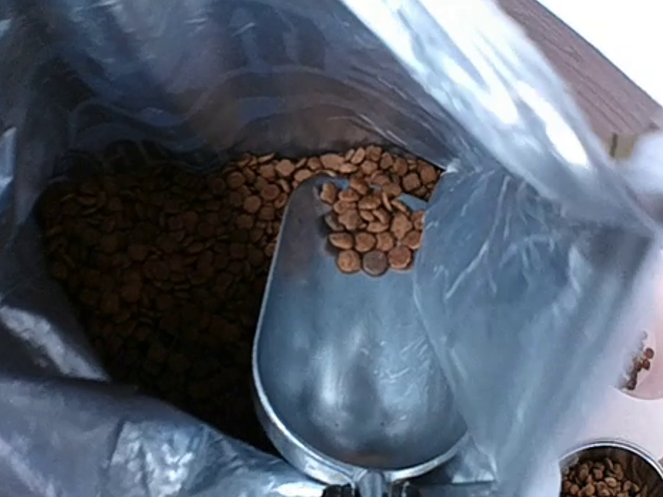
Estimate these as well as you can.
Looking at this photo, is the spot at (532, 22) or the spot at (187, 362) farther from where the picture was taken?
spot at (532, 22)

What depth does the camera see the spot at (362, 263) at? Report lengths in centimetres. Digits only.
16.9

For this image, is the camera closer to the spot at (610, 457) or not, when compared with the spot at (173, 314)? Answer yes or no.
no

Give me the direct distance from the spot at (532, 22) to the spot at (187, 362). Report lengths in centimetres. Digits only.
55.9

Does the spot at (229, 402) or the spot at (649, 386) sit farther from the camera?
spot at (649, 386)

Work out how far the spot at (229, 402) is from the spot at (610, 457). Report lengths in centimetres. Digits only.
25.3

Between the spot at (649, 386) and the spot at (173, 314), what's the distance? Report lengths in centimetres. Digits only.
33.2

